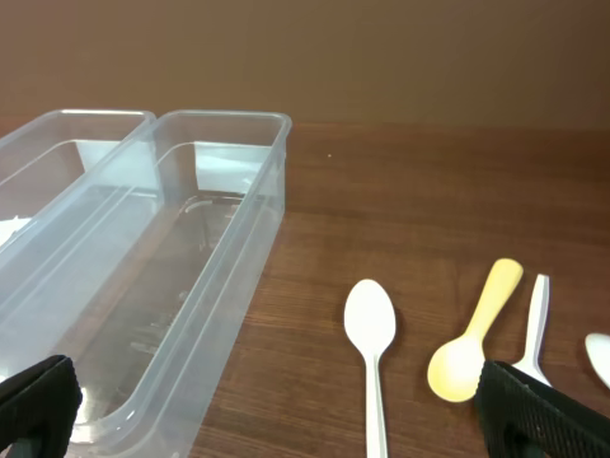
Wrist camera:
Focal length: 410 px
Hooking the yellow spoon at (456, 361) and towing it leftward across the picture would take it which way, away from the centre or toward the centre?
toward the centre

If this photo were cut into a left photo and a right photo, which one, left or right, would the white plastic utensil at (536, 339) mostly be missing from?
left

